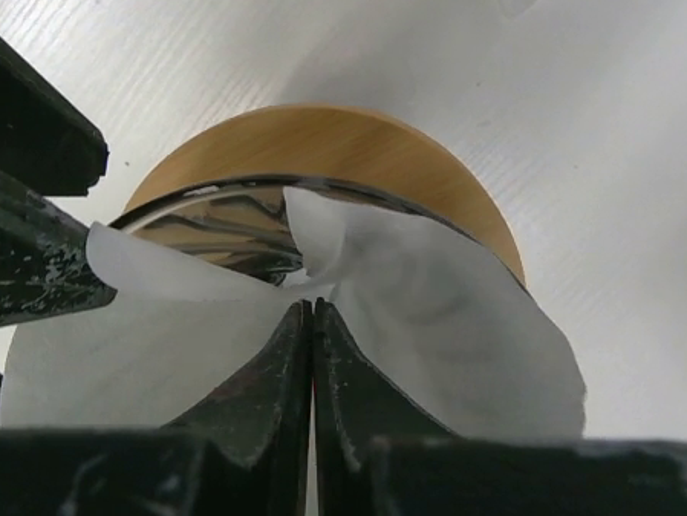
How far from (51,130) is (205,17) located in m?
0.196

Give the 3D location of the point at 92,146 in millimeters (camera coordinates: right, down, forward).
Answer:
(-45, -20, 106)

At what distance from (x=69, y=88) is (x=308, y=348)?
0.237m

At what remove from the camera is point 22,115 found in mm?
96

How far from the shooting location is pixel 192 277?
0.116 metres

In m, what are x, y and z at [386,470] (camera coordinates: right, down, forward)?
(0.002, 0.012, 0.034)

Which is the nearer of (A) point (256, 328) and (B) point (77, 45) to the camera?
(A) point (256, 328)

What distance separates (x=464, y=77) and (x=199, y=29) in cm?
12.7

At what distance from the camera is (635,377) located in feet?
1.100

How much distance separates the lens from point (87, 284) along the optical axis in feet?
0.306

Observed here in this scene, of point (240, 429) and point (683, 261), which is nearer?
point (240, 429)

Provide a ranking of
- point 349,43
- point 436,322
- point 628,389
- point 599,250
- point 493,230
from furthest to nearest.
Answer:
point 628,389
point 599,250
point 349,43
point 493,230
point 436,322

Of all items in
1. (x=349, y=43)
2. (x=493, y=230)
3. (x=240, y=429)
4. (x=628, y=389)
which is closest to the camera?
(x=240, y=429)

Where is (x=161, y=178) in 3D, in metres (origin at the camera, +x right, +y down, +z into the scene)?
(-0.046, -0.020, 0.150)

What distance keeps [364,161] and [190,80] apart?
6.50 inches

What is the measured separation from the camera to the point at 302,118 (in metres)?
0.149

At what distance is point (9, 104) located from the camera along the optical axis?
93mm

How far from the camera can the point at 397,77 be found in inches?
11.08

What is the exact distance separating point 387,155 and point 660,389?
26.7 cm

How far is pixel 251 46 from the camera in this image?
0.912 feet

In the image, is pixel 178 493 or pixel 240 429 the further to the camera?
pixel 240 429

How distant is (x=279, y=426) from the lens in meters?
0.076

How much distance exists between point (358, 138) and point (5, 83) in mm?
83
